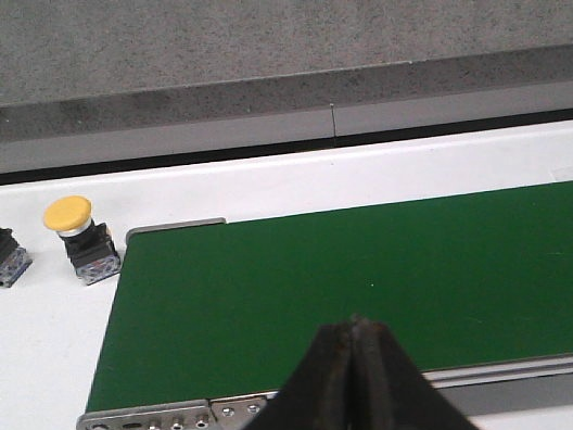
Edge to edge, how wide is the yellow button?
37 mm

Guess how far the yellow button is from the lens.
436 mm

